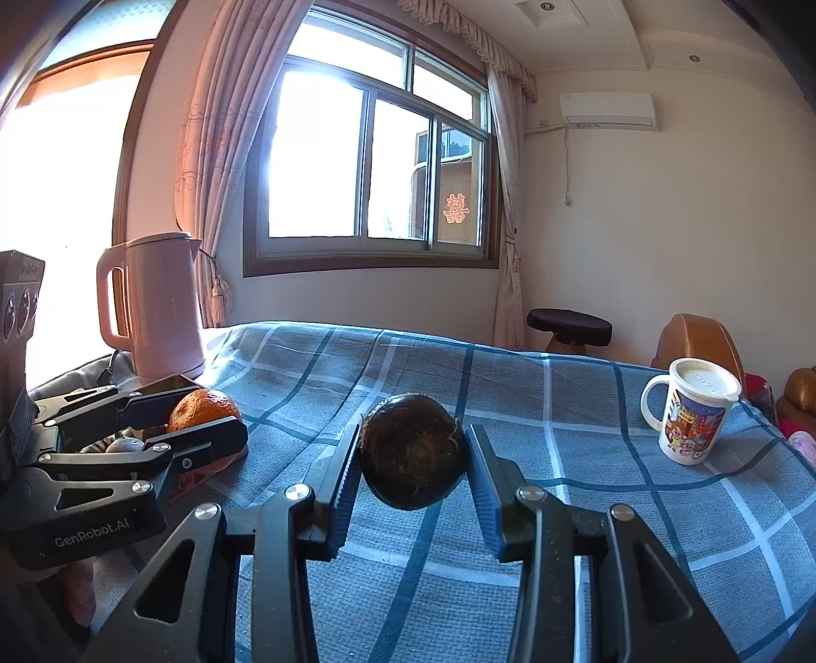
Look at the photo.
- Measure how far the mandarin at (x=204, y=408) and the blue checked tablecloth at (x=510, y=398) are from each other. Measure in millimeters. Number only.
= 323
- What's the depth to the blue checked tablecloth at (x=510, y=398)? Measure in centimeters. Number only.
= 36.2
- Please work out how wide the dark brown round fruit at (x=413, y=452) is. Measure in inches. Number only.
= 1.6
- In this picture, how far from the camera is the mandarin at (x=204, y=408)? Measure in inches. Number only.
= 5.1
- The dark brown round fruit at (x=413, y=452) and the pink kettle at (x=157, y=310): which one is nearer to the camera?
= dark brown round fruit
